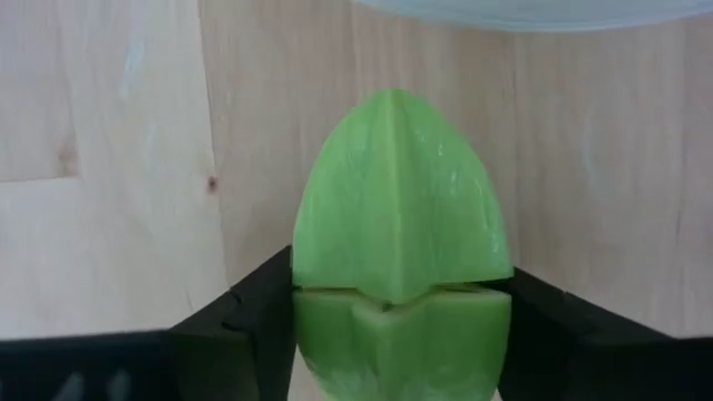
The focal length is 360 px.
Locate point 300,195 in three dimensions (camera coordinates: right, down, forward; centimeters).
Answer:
(-1.9, -0.3, 11.3)

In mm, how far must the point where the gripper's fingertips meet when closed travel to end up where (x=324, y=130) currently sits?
46

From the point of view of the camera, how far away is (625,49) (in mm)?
101

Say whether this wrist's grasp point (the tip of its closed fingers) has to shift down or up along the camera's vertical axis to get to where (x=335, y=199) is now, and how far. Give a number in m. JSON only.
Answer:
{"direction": "up", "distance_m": 0.020}

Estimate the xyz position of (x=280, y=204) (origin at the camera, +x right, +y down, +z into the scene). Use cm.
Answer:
(-2.5, 0.0, 11.4)

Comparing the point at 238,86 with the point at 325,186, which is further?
the point at 238,86

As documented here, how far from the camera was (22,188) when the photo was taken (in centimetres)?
12.2

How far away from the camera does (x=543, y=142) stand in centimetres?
10.6

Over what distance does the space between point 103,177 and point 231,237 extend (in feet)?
0.158

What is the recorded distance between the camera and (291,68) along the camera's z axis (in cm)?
11.0

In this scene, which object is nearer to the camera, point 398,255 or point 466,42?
point 398,255

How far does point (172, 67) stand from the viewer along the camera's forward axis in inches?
4.47

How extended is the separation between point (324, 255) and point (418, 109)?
39mm

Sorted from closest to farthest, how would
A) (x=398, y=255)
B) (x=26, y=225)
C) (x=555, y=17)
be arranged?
1. (x=398, y=255)
2. (x=555, y=17)
3. (x=26, y=225)

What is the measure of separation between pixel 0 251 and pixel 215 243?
7.9 cm

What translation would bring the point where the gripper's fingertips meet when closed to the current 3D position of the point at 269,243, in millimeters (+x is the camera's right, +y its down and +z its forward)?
(-39, -6, 6)

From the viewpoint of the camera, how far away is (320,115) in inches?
4.36

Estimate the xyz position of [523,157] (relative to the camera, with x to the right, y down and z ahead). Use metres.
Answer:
(0.049, -0.014, 0.107)

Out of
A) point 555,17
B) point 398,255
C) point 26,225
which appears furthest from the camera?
point 26,225

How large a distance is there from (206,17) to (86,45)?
4.2cm

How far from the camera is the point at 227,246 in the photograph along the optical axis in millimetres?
117

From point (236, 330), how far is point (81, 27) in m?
0.118

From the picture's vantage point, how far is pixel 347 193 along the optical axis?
0.262ft

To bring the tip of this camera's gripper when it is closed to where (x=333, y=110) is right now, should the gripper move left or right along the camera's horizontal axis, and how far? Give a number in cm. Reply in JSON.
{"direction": "left", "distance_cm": 1.8}

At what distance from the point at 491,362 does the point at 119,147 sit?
12.6 centimetres

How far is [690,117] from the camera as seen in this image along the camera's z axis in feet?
0.334

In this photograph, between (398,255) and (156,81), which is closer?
(398,255)
